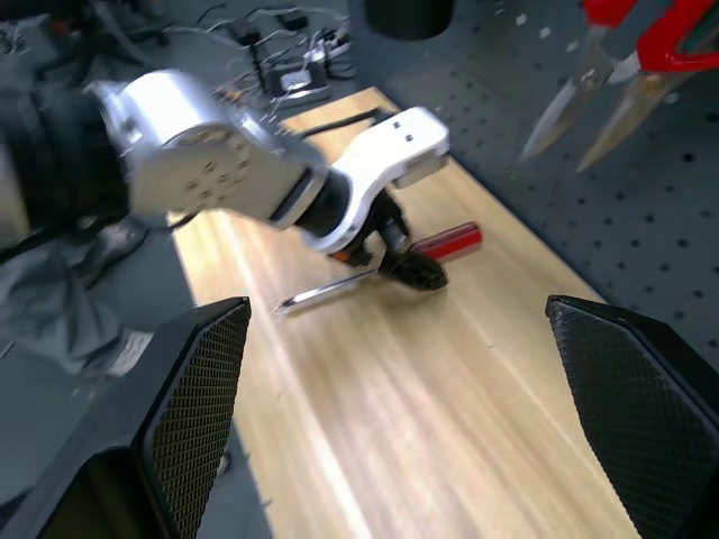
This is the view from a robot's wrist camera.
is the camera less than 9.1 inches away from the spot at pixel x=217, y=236 Nope.
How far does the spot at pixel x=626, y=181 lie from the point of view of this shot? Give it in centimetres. About 27.9 centimetres.
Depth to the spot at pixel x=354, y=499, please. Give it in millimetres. About 279 millimetres.
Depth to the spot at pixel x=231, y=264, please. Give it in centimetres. About 41.7 centimetres.
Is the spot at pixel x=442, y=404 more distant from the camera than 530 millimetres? Nope.
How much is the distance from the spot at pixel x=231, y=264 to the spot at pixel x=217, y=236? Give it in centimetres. About 4.5 centimetres.
